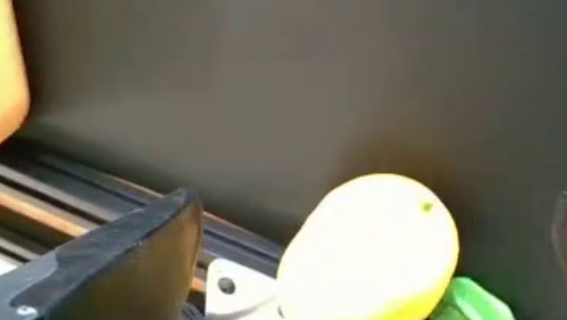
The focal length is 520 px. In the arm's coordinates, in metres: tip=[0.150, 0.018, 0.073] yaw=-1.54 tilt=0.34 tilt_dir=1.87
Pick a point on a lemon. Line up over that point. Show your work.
Lemon: pixel (370, 263)
Going straight down, the gripper lands at: (446, 75)
Offset right in the image: about -0.016 m
Offset up in the image: about -0.059 m
Image right, in the arm's axes = (cos(yaw), sin(yaw)) = (cos(-1.54), sin(-1.54)) = (0.031, -1.000)
Image up, in the arm's axes = (-sin(yaw), cos(yaw)) = (1.000, 0.031)
Move = offset right * image right + offset up * image up = -0.016 * (0.031, -1.000) + (-0.059) * (1.000, 0.031) = (-0.059, 0.014) m
New position = tip + move = (0.150, 0.018) + (-0.059, 0.014) = (0.091, 0.032) m
Distance to move = sqrt((-0.059)^2 + 0.014^2) = 0.061 m
Already lined up (within 0.02 m)? 0.061 >= 0.02, so no
